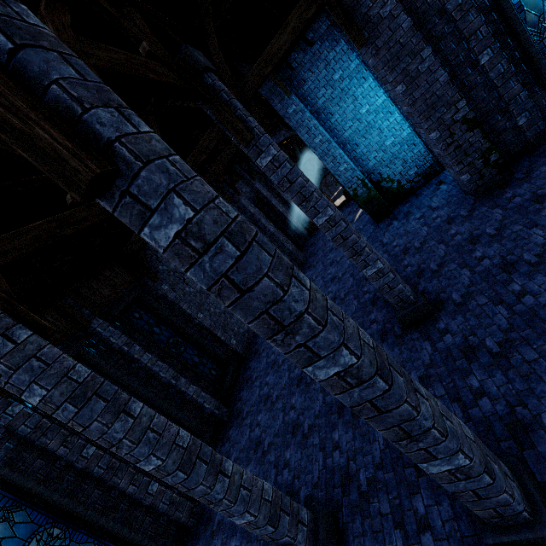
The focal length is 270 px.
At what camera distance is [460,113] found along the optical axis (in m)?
7.10

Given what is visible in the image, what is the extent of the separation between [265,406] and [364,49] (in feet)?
34.6

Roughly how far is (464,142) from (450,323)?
5.07m

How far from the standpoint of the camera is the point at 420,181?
11.2 m

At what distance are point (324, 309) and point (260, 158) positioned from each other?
4.05 m

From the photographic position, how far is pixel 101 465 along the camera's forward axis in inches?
266

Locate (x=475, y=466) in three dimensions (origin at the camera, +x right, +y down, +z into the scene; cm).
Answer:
(189, 181, 255)

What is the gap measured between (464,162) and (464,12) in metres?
3.41

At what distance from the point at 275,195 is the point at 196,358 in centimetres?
1365

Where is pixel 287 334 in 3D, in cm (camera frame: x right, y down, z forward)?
(11, 48, 210)

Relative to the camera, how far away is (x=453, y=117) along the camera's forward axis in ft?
23.5

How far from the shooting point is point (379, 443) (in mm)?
5188

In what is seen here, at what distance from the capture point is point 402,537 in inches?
156

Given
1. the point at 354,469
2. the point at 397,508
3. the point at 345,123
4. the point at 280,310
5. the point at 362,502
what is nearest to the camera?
the point at 280,310

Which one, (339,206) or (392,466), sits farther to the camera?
(339,206)

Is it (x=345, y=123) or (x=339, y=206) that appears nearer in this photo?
(x=345, y=123)

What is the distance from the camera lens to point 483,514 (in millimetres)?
2912

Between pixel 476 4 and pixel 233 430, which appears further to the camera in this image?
pixel 233 430

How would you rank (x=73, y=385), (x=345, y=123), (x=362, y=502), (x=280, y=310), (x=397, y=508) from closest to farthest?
1. (x=280, y=310)
2. (x=73, y=385)
3. (x=397, y=508)
4. (x=362, y=502)
5. (x=345, y=123)

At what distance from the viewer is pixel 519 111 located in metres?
7.23

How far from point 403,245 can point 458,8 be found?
19.8 feet

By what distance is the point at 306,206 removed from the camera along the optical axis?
221 inches

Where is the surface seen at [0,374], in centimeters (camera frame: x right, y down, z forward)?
(-301, 112, 301)
